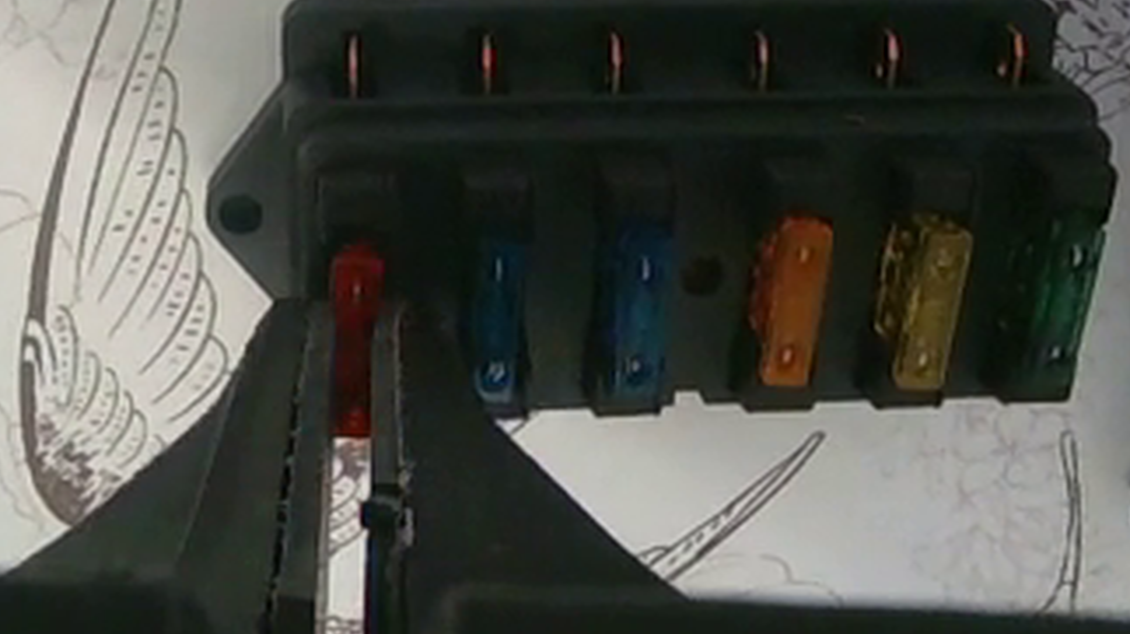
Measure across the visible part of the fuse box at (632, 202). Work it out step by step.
Actual size ~ 10.3 cm
Opposite edges: (208, 209), (1114, 196)
Size in the image = sqrt((1114 - 208)**2 + (209 - 196)**2) = 906 px
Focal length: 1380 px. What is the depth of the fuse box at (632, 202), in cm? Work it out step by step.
Distance from the camera = focal length * actual size / size in the image = 1380 * 10.3 / 906 = 15.7 cm
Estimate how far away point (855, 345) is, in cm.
15.6
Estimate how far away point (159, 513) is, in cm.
8.7
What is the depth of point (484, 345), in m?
0.148
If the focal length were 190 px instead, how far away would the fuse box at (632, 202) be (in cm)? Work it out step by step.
Distance from the camera = focal length * actual size / size in the image = 190 * 10.3 / 906 = 2.2 cm
